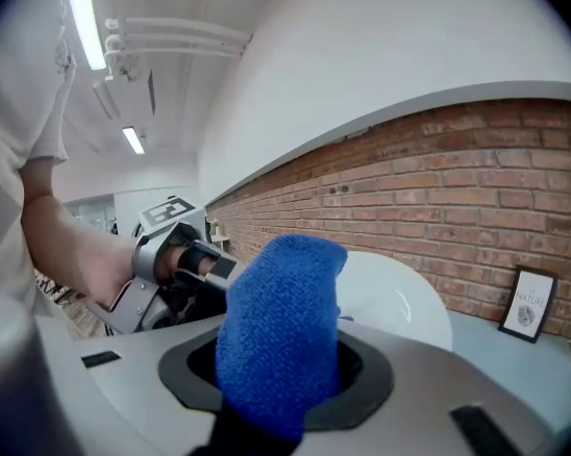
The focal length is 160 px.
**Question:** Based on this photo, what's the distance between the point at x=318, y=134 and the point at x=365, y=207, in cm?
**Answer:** Roughly 36.5 cm.

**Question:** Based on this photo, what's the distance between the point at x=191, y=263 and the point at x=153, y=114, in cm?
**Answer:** Roughly 297.8 cm.

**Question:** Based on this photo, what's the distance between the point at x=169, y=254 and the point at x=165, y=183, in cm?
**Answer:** Roughly 478.5 cm.

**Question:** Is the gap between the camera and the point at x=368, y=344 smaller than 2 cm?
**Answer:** No.

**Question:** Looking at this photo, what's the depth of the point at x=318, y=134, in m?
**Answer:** Roughly 0.615 m.

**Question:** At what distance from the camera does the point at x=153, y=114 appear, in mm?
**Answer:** Roughly 1663 mm.

